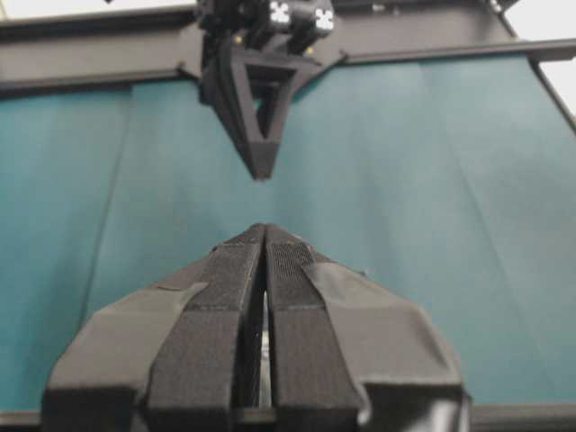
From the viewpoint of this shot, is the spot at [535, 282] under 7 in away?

No

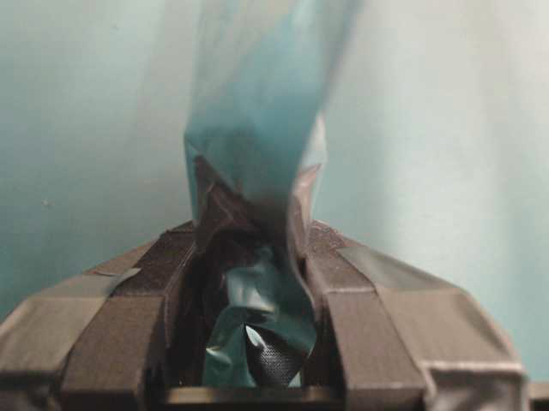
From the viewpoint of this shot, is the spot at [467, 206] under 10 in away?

Yes

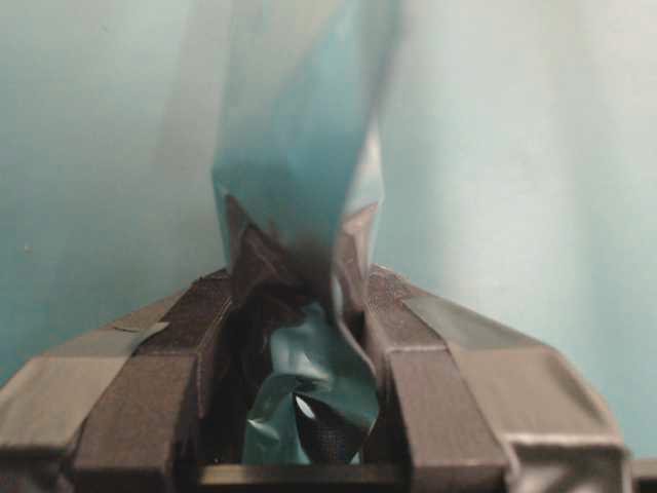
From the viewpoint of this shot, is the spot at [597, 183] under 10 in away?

Yes

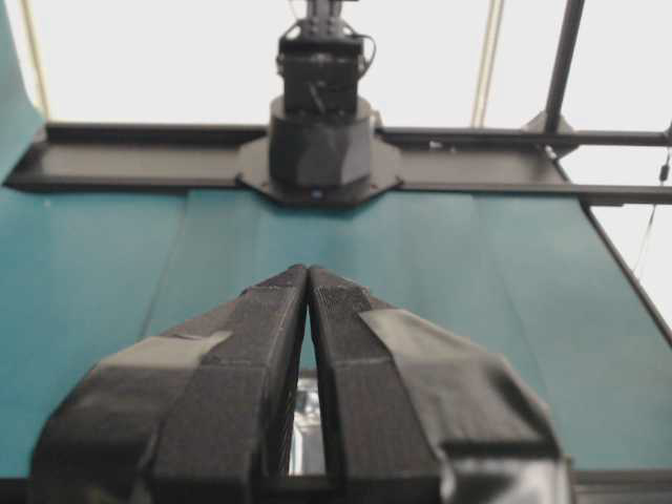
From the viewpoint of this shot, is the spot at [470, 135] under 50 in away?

Yes

